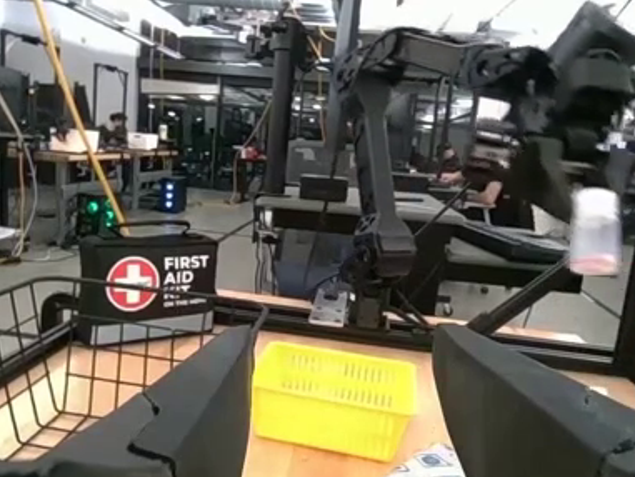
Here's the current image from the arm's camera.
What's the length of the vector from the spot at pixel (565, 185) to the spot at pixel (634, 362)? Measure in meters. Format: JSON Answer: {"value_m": 0.41}
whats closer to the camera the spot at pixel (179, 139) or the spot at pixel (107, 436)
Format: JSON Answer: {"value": "spot at pixel (107, 436)"}
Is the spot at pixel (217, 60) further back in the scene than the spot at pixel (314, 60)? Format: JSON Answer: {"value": true}
